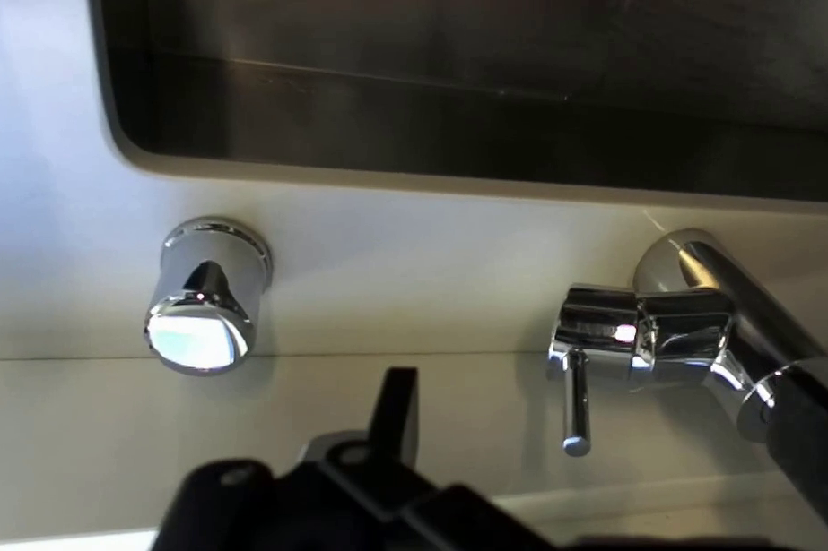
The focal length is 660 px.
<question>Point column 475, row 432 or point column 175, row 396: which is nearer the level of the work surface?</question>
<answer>Point column 175, row 396</answer>
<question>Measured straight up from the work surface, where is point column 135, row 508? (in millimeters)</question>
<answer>87 millimetres</answer>
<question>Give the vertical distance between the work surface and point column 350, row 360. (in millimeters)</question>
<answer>0 millimetres</answer>
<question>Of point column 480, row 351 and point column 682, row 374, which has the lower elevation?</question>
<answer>Point column 480, row 351</answer>
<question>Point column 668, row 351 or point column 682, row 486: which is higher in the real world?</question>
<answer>Point column 682, row 486</answer>
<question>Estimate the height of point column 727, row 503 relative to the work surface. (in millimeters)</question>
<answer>100 millimetres</answer>
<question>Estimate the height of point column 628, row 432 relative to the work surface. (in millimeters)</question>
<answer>65 millimetres</answer>
